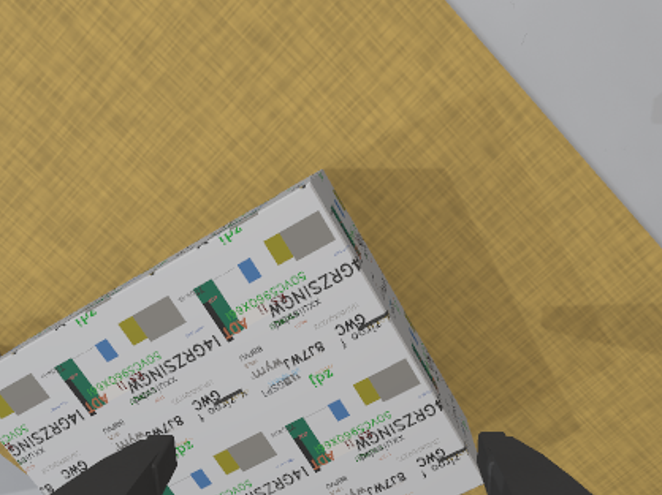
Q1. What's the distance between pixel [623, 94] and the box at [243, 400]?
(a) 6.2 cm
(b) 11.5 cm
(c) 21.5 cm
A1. c

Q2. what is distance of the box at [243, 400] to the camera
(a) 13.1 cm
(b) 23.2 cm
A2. b

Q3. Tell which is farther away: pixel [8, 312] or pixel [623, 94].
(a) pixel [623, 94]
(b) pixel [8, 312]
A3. b

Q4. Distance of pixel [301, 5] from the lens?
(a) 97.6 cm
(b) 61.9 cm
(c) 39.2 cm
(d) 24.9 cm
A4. d

